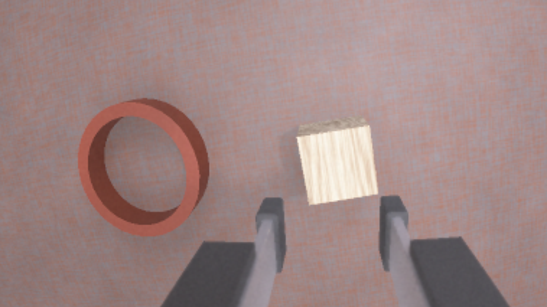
how far till the fingertips are even with the roll of tape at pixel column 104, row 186
(in cm) Return JSON.
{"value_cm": 11.3}
how far till the fingertips are even with the block
(in cm) Return JSON.
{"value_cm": 8.9}
how far till the fingertips are even with the spot at pixel column 399, row 154
(in cm) Return JSON.
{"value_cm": 13.1}
